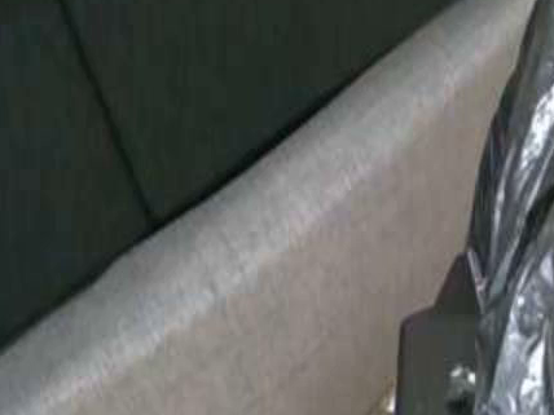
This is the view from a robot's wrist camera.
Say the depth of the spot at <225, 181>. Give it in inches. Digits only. 13.3
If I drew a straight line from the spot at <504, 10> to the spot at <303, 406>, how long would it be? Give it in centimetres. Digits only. 22.8
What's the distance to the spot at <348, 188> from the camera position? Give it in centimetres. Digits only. 34.0
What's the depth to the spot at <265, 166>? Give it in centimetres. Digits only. 34.2
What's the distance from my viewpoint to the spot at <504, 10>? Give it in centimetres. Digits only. 39.4
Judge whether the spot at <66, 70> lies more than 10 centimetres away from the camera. yes
